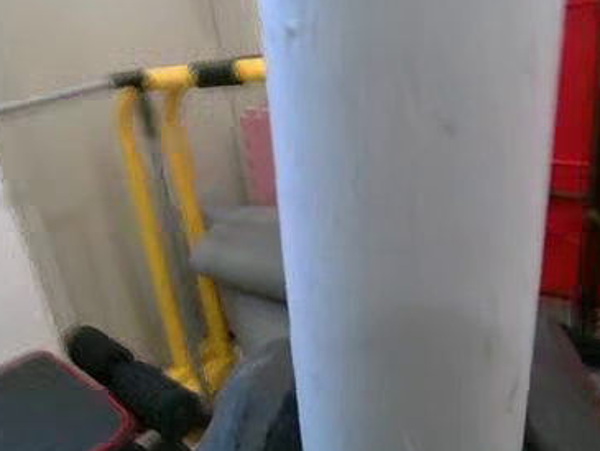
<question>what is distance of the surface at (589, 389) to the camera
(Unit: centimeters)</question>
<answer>6.9 centimeters.</answer>
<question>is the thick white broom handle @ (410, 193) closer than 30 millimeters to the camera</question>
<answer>No.</answer>
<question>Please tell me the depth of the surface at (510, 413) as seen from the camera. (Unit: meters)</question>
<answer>0.060 meters.</answer>
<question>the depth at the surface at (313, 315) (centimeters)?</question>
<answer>6.0 centimeters.</answer>
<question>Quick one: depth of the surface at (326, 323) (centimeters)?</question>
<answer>5.9 centimeters.</answer>
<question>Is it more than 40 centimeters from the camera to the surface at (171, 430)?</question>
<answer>Yes.</answer>
